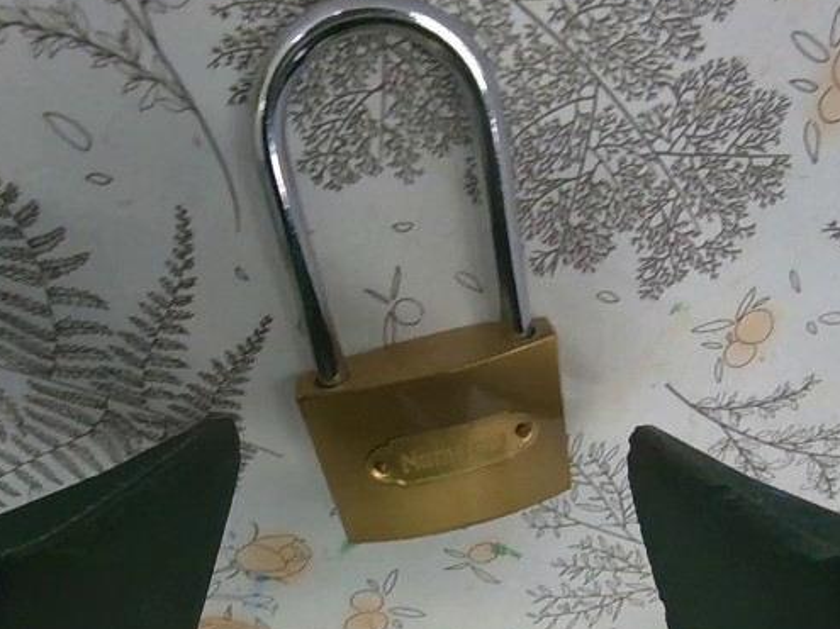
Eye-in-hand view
how far to the polished chrome shackle from the fingertips
A. 26in
B. 7in
C. 13in
D. 3in
D
